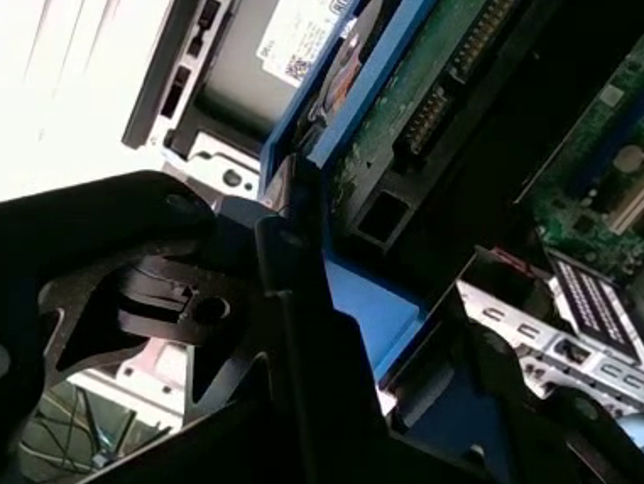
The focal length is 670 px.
I want to know how far the spot at <359, 286> is from the camera.
Answer: 0.133 meters
Which of the spot at <78, 447> and the spot at <201, 388> is at the greater distance from the camera?
Answer: the spot at <78, 447>
How far does the spot at <78, 447> sit from the spot at <201, 388>?
Answer: 1.900 meters
Is the distance from the camera to the spot at <362, 467> smaller than the distance from the camera to the spot at <513, 56>? (Y/N)
Answer: Y
If I'm looking through this camera, how far away is the spot at <452, 254>?
Answer: 0.135 meters
camera to the spot at <504, 5> distance pls
Answer: 0.117 meters
